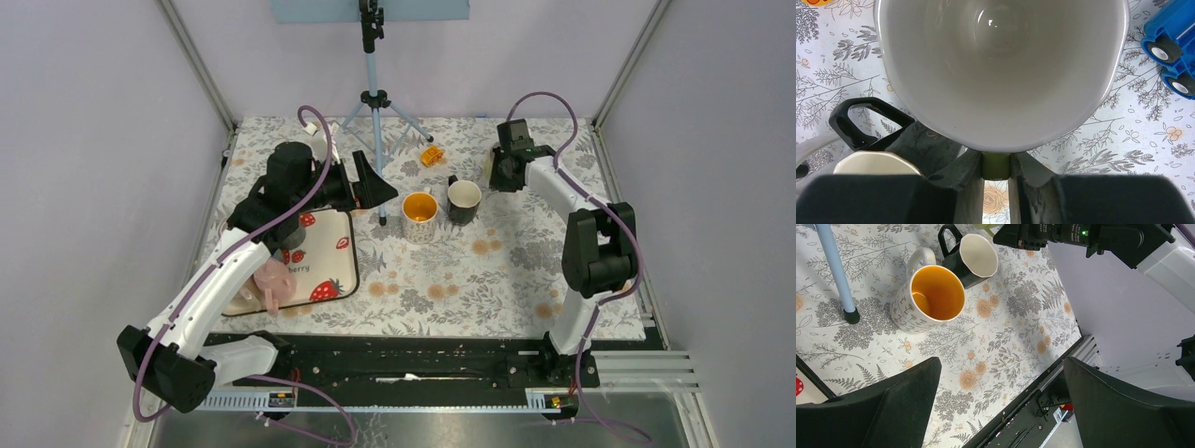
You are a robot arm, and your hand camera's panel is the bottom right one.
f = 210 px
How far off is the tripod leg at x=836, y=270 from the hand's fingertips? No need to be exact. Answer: 10 in
